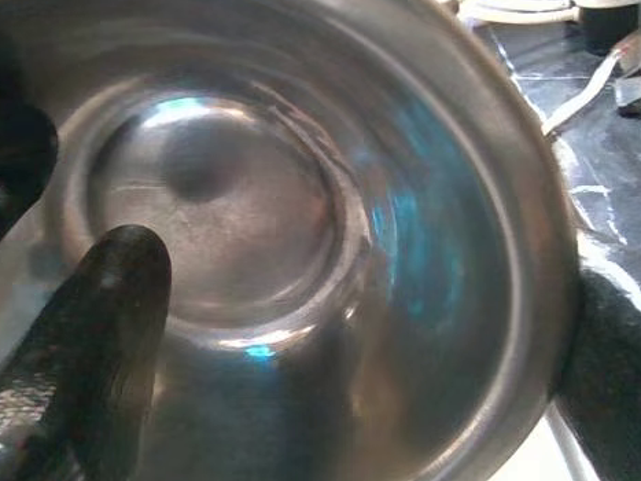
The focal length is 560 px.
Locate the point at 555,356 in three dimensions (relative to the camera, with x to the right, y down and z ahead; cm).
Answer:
(3.2, 1.6, 7.8)

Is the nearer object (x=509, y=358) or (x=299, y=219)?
(x=509, y=358)

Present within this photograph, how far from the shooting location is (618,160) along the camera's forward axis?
278 mm

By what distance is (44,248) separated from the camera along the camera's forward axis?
12.2 cm

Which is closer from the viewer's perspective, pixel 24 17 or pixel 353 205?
pixel 24 17

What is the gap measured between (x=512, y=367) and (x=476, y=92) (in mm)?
39

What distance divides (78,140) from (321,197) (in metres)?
0.055

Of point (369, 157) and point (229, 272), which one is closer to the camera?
point (369, 157)

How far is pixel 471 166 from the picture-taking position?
0.067 m

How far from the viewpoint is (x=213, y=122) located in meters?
0.116

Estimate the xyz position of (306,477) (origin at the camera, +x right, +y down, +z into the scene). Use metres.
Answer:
(-0.003, 0.046, 0.109)

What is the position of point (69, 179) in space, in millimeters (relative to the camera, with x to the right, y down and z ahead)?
(-57, -14, 120)

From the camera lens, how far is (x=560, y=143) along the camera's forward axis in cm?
30.5

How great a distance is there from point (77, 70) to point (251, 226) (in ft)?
0.172

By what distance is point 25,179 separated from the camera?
0.087 m

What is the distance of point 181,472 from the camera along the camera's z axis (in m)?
0.111

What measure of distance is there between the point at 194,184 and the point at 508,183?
79mm

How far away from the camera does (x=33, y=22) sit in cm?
6.9

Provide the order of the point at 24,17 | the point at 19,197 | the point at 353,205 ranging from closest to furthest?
the point at 24,17
the point at 19,197
the point at 353,205

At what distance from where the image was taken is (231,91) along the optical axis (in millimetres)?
108

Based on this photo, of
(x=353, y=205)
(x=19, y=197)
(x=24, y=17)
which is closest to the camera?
(x=24, y=17)

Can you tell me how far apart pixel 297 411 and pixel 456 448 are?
43mm

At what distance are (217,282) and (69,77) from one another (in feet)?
0.195
